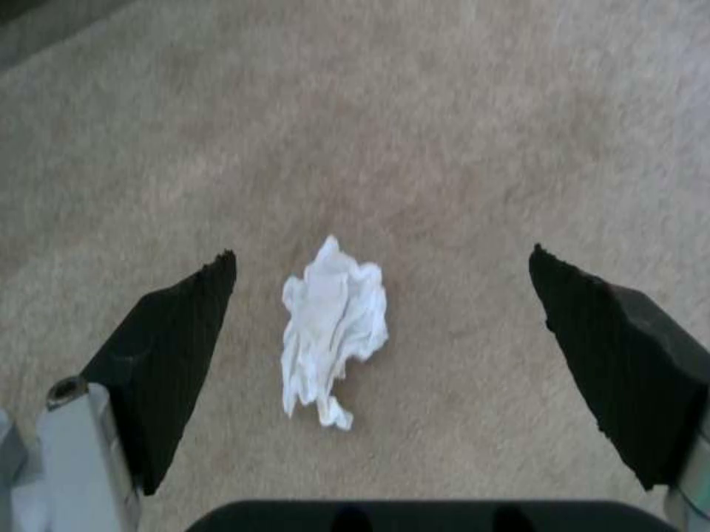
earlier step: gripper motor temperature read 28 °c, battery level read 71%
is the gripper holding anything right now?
no, the gripper is open and isn't holding anything.

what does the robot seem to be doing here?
picking up a crumpled tissue off the carpet

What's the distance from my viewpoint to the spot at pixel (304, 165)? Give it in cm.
around 37.4cm

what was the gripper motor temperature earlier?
the gripper motor temperature was 28 °c.

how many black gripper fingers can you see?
there are two black gripper fingers.

